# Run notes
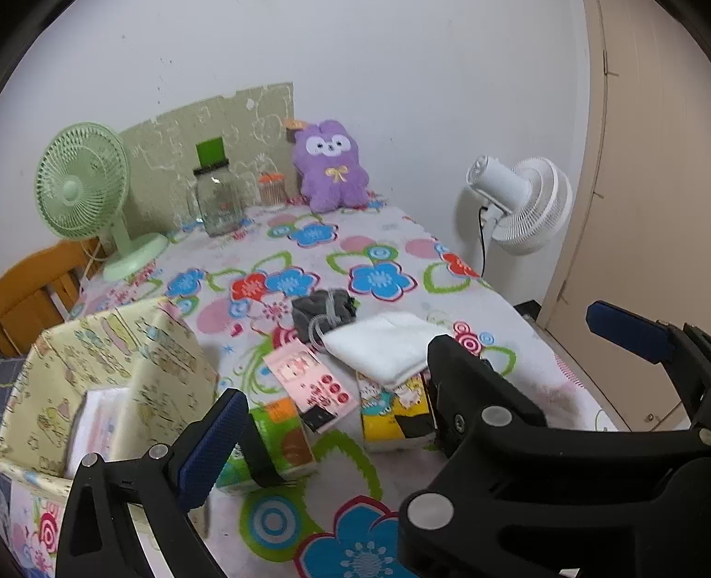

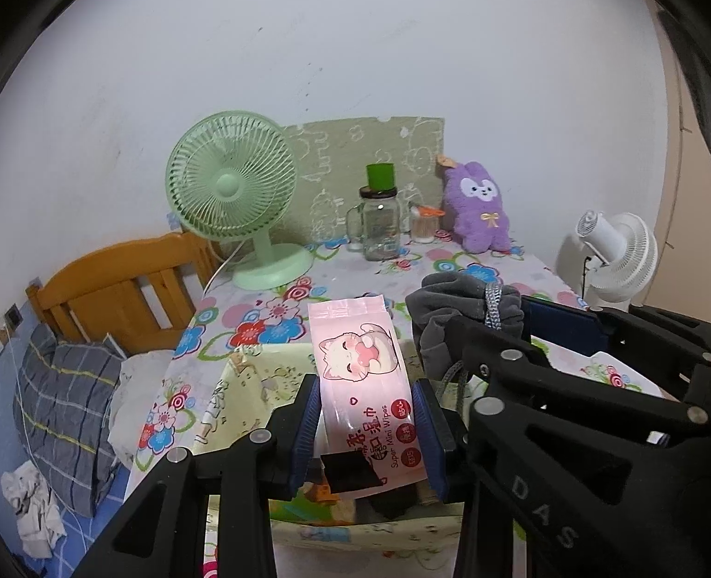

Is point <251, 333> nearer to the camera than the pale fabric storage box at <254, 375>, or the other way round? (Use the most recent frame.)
the pale fabric storage box at <254, 375>
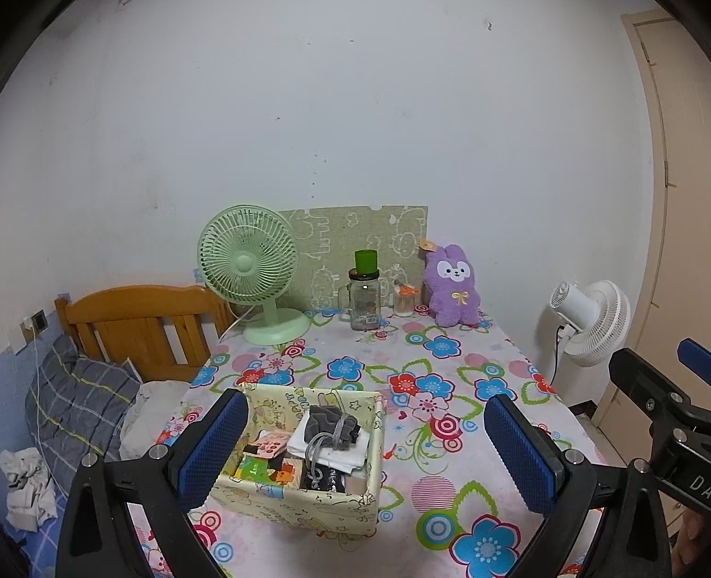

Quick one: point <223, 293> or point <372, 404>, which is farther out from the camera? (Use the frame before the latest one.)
point <223, 293>
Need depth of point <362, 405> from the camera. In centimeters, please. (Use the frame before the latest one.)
11.2 cm
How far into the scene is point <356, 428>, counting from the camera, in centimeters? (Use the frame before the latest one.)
10.6 cm
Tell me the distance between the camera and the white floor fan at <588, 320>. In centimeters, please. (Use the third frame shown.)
64.4 cm
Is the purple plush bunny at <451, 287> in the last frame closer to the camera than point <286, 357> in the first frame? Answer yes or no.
no
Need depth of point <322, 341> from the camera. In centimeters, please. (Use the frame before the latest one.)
12.9 cm
